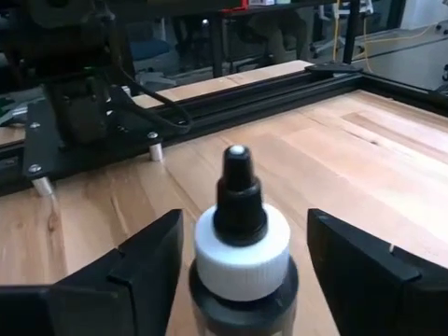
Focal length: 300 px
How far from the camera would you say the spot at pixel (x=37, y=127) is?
32.8 centimeters
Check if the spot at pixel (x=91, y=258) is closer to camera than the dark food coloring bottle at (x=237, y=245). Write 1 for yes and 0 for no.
0
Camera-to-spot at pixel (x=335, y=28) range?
300.4 centimeters
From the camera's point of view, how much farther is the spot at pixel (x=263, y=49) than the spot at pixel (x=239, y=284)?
272.9 centimeters
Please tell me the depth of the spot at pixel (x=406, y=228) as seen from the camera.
20.7 centimeters
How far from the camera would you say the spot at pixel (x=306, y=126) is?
34.3 centimeters
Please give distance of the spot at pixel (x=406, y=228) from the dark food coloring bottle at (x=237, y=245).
17.3 centimeters
